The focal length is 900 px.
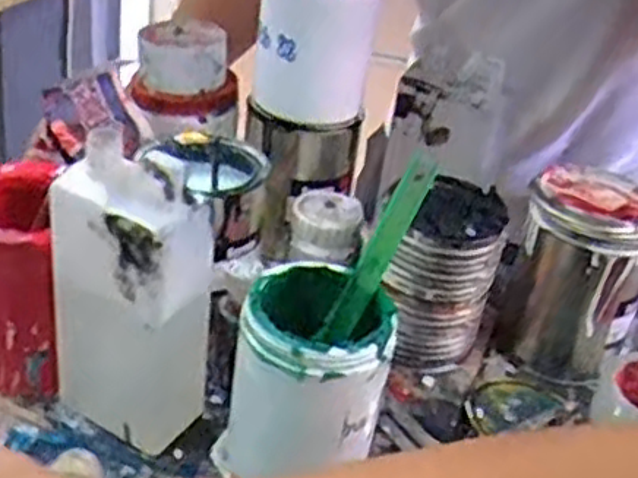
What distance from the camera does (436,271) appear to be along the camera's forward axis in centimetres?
71.0

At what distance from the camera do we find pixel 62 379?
662mm

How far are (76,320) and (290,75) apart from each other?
0.300 m

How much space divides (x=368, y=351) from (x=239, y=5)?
20.60 inches

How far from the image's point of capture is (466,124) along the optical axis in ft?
2.622

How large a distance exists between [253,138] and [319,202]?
0.092 metres

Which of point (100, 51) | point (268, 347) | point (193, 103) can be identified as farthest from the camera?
point (100, 51)

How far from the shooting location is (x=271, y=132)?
81.7 centimetres

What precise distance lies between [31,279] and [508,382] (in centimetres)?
40.4

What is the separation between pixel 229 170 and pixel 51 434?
10.26 inches

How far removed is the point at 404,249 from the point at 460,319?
85mm

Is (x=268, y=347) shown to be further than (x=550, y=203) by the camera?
No

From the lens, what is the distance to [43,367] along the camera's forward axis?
0.662 meters

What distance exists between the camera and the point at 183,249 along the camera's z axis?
1.848 ft

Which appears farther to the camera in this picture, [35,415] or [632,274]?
[632,274]

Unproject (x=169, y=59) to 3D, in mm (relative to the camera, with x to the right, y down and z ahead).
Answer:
(-136, -163, 811)

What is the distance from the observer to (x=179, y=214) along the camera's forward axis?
55.7 cm

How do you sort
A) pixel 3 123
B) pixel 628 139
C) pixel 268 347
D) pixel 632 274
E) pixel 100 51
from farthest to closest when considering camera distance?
pixel 100 51 → pixel 3 123 → pixel 628 139 → pixel 632 274 → pixel 268 347

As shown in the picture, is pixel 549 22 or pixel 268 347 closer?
pixel 268 347

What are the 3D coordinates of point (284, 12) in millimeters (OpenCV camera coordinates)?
(-29, -190, 755)

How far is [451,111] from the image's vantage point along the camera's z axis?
0.790 metres

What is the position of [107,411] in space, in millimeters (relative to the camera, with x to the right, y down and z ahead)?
(-152, 124, 648)

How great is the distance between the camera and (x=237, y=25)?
3.209 feet
